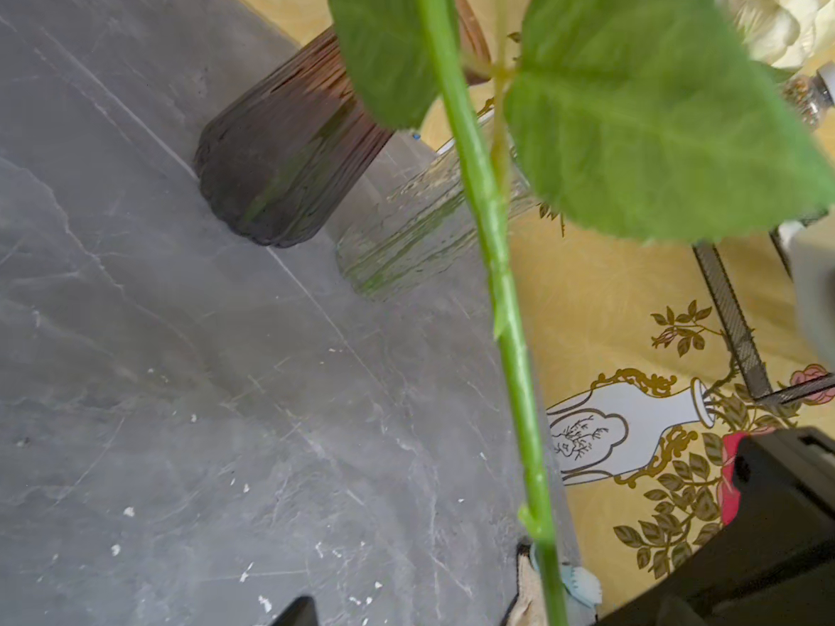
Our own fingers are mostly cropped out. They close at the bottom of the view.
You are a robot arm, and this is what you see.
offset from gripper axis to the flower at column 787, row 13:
21.8 cm right / 13.8 cm up
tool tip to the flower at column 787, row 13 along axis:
34.2 cm
